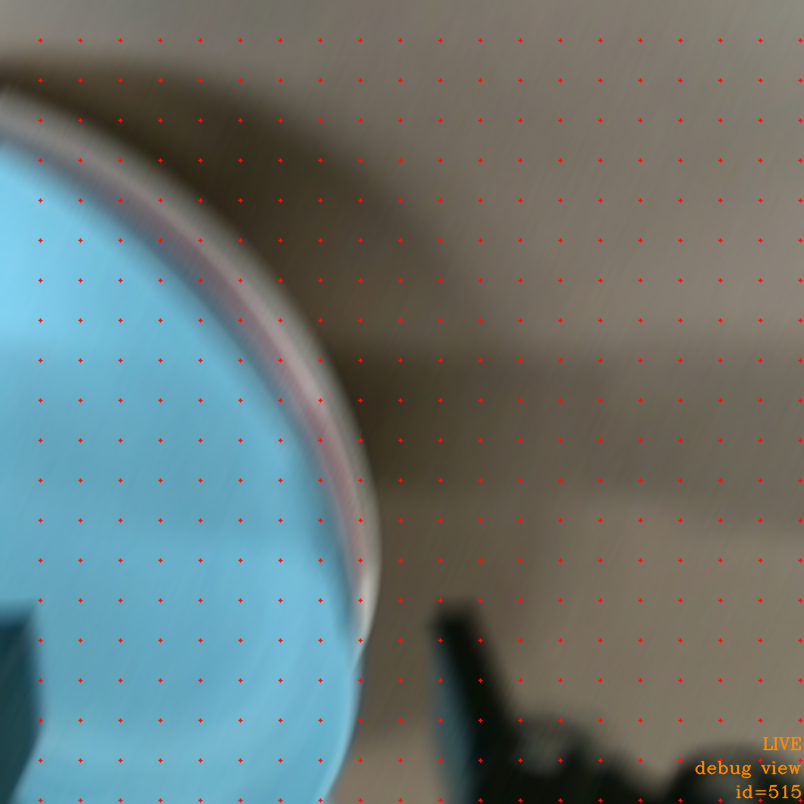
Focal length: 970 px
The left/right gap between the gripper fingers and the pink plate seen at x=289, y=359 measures 1 cm right.
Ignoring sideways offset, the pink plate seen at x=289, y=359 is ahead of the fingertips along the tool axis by 2 cm.
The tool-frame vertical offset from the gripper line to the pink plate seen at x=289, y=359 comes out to 5 cm up.
